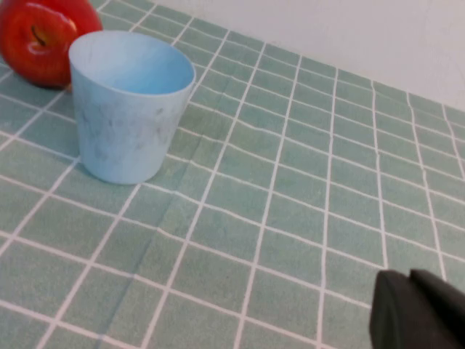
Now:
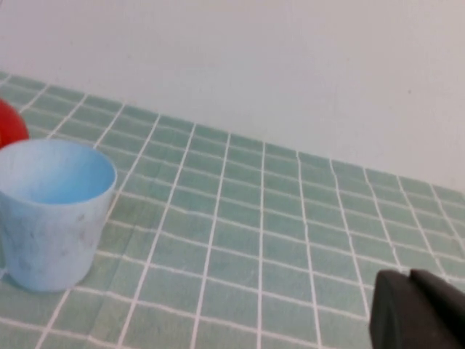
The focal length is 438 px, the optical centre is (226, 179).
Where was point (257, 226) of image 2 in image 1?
[326, 150]
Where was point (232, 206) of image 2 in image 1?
[300, 127]
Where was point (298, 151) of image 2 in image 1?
[373, 80]
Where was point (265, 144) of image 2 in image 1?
[338, 70]
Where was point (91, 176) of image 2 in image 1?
[168, 72]
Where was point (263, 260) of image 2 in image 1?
[331, 183]
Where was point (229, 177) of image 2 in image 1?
[298, 99]
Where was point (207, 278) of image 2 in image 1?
[273, 192]
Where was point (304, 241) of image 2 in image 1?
[374, 169]
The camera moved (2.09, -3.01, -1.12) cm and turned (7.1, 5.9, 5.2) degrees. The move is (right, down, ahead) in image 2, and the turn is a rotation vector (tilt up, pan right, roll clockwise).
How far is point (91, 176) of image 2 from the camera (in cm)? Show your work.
Same point in image 1: (168, 72)
Lens distortion: small
Corrected for the turn = (168, 72) rotated by (-7.1, -5.9, -5.2) degrees = (116, 134)
Shift in y = 134 − 176 = -42 px
Pixels from centre = 134 − 179 = -45 px
Depth = (focal length × move down − pixels from centre × move ahead) / shift = (438 × (-3.01) − (-45) × (-1.12)) / (-42) = (-1318.38 − 50.4) / (-42) = -1368.78 / (-42) = 32.6 cm
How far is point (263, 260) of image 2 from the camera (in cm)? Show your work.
Same point in image 1: (331, 183)
Lens distortion: small
Corrected for the turn = (331, 183) rotated by (-7.1, -5.9, -5.2) degrees = (287, 230)
Shift in y = 230 − 260 = -30 px
Pixels from centre = 230 − 179 = 51 px
Depth = (focal length × move down − pixels from centre × move ahead) / shift = (438 × (-3.01) − 51 × (-1.12)) / (-30) = (-1318.38 − (-57.12)) / (-30) = -1261.26 / (-30) = 42.0 cm
